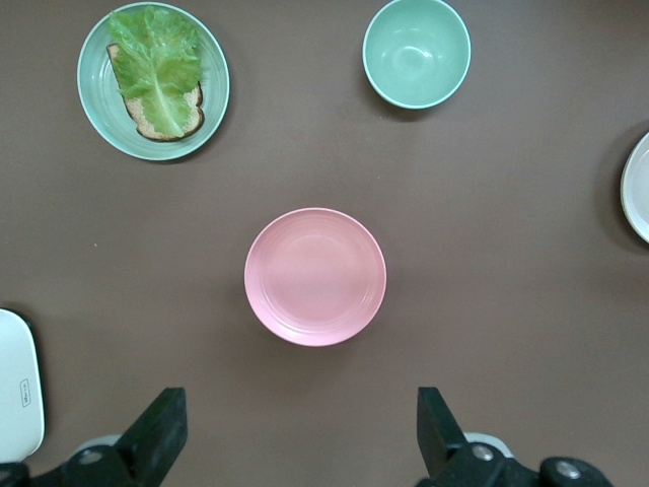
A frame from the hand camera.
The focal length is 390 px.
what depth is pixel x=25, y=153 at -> 54.6 centimeters
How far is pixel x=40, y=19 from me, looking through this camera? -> 52.4 centimeters
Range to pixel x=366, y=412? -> 60.1 centimeters
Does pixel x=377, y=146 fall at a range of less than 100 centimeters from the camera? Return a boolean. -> true
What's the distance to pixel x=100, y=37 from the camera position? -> 51.6 centimeters
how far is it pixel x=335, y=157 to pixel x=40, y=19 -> 43.5 centimeters
